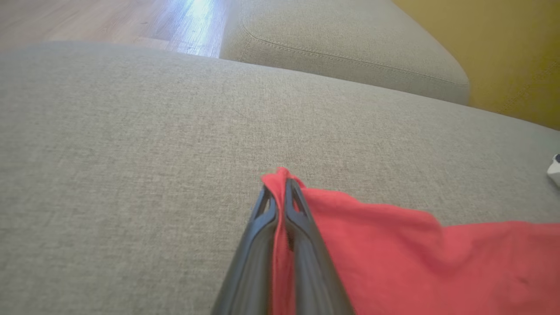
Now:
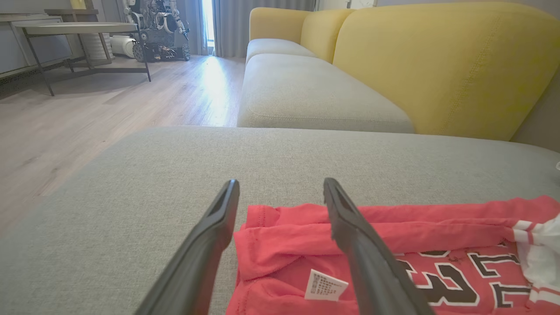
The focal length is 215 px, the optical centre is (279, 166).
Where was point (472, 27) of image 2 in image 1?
out of view
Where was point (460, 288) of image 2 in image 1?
out of view
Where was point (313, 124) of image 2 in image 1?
[343, 68]
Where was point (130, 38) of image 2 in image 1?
out of view
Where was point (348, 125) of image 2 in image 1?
[394, 79]
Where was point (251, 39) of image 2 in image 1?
out of view
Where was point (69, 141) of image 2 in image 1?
out of view
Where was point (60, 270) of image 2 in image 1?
out of view
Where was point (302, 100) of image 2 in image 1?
[331, 24]
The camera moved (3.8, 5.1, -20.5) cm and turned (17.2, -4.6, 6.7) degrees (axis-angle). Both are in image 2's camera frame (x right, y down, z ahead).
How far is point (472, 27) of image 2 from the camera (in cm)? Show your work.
Same point in image 1: out of view, so can't triangulate
Depth ≈ 54.0 cm
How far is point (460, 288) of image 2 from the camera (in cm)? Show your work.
Same point in image 1: out of view, so can't triangulate
Depth ≈ 18.5 cm
